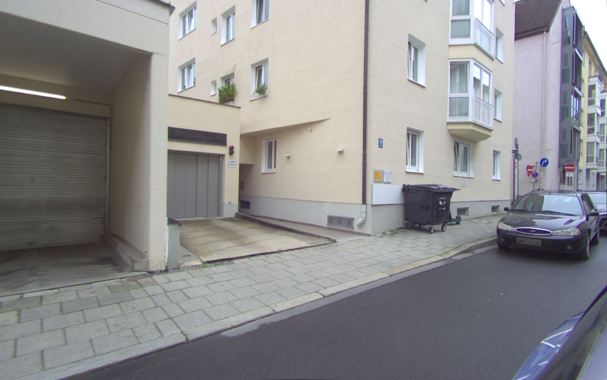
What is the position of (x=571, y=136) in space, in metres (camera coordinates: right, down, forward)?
(19.61, -3.48, 22.64)

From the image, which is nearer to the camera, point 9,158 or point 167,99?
point 167,99

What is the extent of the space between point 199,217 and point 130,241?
447cm

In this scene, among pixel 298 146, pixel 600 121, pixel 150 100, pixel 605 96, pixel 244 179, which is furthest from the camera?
pixel 605 96

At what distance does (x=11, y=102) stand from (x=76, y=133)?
4.36 feet

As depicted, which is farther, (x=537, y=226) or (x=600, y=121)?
(x=600, y=121)

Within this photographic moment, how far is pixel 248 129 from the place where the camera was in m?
12.6

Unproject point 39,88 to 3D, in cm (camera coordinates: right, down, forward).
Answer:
(-618, -223, 747)

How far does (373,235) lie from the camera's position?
28.1ft

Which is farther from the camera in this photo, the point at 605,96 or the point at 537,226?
the point at 605,96

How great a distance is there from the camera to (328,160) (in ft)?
32.1

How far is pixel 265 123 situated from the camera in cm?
1185

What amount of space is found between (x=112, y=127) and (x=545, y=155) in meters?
24.9

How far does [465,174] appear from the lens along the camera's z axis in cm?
1247

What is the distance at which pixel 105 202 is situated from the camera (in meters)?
8.52

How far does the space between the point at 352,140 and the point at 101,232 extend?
24.1ft

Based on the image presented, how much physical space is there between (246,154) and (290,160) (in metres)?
2.74

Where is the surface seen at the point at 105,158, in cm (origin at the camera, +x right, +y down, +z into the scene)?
(-525, -72, 850)

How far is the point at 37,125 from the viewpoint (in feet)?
24.9

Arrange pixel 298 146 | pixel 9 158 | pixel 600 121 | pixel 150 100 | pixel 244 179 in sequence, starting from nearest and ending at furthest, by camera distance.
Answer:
pixel 150 100, pixel 9 158, pixel 298 146, pixel 244 179, pixel 600 121

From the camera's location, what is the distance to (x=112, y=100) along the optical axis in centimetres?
841

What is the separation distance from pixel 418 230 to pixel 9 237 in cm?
1034

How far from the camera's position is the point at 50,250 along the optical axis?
6504 mm
